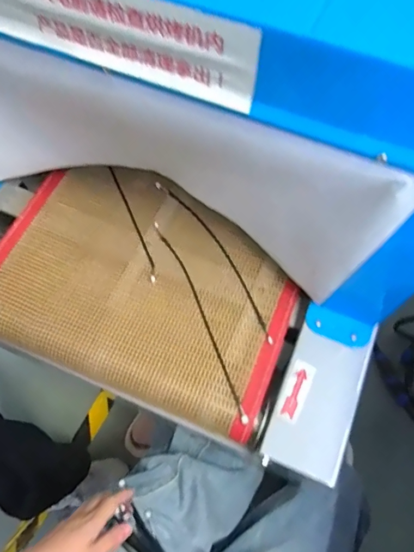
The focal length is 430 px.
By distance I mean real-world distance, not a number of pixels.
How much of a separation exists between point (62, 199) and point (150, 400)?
0.30 meters

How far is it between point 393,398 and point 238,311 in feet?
2.61

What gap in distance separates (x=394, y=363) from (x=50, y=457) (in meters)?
0.87

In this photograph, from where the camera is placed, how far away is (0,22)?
33.0 cm

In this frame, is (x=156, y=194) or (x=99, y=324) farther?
(x=156, y=194)

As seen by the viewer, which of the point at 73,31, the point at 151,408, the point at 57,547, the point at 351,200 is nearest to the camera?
the point at 73,31

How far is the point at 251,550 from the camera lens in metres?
0.54

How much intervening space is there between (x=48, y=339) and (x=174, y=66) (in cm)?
36.6

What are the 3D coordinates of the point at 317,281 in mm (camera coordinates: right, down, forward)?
(127, 7, 490)

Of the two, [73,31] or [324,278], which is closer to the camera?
[73,31]

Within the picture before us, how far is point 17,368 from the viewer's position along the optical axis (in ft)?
3.72

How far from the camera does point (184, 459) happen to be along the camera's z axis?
568 mm

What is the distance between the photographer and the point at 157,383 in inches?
20.29

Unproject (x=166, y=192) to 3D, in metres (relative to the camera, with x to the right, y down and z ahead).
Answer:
(-0.058, -0.119, 0.606)

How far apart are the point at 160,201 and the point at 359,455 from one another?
945 mm

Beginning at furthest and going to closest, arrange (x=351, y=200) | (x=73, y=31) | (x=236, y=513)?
1. (x=236, y=513)
2. (x=351, y=200)
3. (x=73, y=31)

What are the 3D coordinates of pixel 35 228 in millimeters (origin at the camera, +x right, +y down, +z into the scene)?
(-232, -64, 577)

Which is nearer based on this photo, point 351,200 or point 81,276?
point 351,200

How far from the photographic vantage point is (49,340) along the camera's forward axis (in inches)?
20.83

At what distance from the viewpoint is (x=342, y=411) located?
0.47 metres

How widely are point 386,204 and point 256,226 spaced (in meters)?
0.21

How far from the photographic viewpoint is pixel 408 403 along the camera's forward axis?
1.09m

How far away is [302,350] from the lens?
0.51 metres
